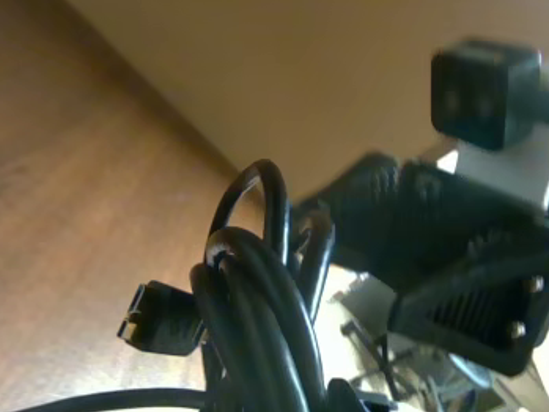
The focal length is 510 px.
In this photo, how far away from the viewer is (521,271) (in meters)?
0.187

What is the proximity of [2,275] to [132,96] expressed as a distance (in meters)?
0.420

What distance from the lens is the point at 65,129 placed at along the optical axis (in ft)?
2.015

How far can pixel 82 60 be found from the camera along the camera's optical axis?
736 mm

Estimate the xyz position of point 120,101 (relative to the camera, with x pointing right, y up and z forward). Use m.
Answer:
(-0.221, 0.150, 0.748)

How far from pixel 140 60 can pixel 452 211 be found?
0.722 metres

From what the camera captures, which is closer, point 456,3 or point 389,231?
point 389,231

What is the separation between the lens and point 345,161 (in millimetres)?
896

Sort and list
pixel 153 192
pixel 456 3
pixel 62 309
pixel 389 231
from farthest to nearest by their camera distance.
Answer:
pixel 456 3
pixel 153 192
pixel 62 309
pixel 389 231

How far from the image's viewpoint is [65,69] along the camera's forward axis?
2.266 ft

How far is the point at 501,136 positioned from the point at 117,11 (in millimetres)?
741

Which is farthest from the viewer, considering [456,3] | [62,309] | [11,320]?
[456,3]

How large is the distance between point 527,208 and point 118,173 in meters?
0.526

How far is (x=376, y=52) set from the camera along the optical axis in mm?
806

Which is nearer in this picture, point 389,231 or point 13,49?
point 389,231

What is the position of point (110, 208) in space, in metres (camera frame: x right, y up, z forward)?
(-0.186, -0.003, 0.589)

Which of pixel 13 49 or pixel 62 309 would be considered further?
pixel 13 49

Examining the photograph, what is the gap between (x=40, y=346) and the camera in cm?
41.8

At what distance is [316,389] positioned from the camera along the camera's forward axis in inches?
3.19

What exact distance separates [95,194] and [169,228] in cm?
10.5

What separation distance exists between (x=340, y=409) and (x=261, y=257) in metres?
0.030

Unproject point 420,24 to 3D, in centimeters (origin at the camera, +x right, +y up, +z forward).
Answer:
(22.4, 27.7, 77.9)

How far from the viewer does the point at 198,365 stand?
1.793 feet
